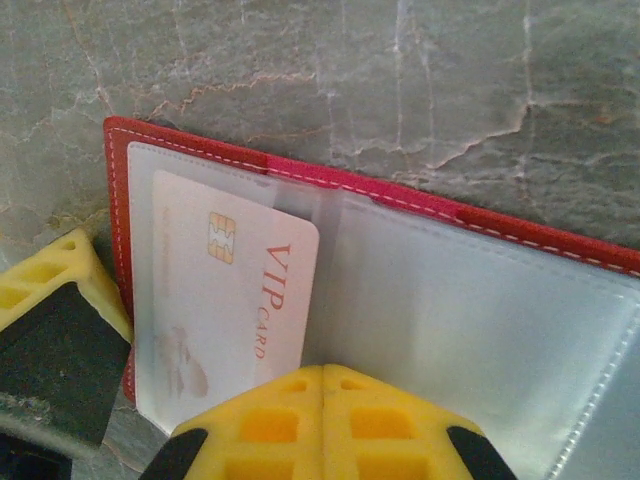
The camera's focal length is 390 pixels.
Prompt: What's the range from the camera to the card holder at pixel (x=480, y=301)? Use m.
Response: 0.075 meters

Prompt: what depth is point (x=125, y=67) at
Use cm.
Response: 11.0 centimeters

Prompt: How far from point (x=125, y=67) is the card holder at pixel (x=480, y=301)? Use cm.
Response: 11.1 centimeters

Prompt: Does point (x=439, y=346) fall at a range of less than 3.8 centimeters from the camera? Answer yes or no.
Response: No

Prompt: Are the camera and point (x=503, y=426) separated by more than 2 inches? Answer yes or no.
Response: Yes

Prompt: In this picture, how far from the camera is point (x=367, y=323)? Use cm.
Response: 8.9 centimeters

